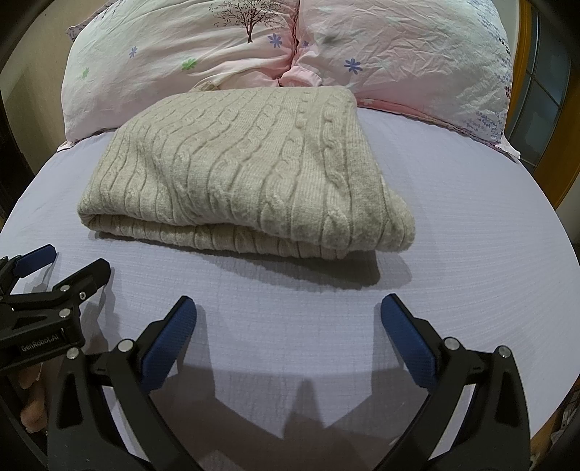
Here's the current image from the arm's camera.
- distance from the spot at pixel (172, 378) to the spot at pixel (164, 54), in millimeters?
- That's roughly 410 mm.
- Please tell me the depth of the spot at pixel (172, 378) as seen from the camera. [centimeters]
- I'd say 12.7 cm.
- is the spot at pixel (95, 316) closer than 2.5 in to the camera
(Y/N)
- N.
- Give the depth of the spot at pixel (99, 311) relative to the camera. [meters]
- That's 0.150 m.
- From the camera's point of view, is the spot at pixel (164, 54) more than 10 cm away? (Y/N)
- Y.
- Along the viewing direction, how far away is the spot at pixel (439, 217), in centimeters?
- 19.8 cm.
